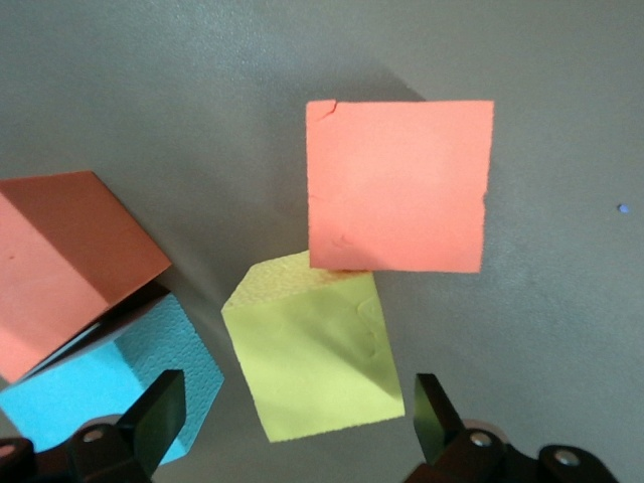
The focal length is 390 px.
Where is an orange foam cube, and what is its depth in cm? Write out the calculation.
Pixel: (397, 186)
Edge pixels: (308, 186), (487, 186)
Size in pixels = 487 - 308 = 179 px
True size ≈ 6.1 cm
Depth = focal length · true size / size in pixels = 390 · 6.1 / 179 = 13.3 cm
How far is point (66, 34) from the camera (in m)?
0.181
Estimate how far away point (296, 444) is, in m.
0.232
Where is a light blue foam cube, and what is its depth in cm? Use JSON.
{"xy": [121, 377], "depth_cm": 15.8}
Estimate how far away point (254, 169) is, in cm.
19.4
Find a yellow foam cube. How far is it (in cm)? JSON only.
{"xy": [317, 352], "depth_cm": 15.1}
